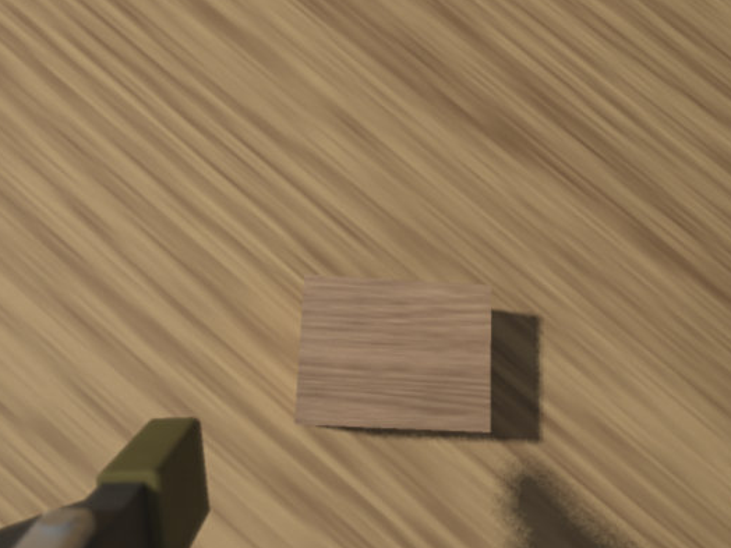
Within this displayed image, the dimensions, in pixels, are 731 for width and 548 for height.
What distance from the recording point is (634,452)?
274mm

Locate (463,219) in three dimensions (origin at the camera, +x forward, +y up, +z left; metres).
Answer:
(0.292, 0.024, -0.044)

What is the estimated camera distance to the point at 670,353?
28.4cm

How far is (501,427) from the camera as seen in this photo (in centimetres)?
27.3

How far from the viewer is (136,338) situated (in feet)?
0.895

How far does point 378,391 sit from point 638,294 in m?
0.133

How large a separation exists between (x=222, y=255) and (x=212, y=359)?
44 millimetres

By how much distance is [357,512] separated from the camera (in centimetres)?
26.3

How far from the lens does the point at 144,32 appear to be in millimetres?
302

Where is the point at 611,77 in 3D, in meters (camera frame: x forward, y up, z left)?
(0.311, 0.093, -0.116)

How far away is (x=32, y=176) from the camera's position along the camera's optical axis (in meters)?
0.285

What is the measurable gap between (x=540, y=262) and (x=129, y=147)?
18.6 cm

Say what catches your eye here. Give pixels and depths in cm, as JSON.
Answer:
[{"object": "block", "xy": [394, 354], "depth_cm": 23.4}]

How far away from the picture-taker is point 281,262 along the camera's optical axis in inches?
11.14
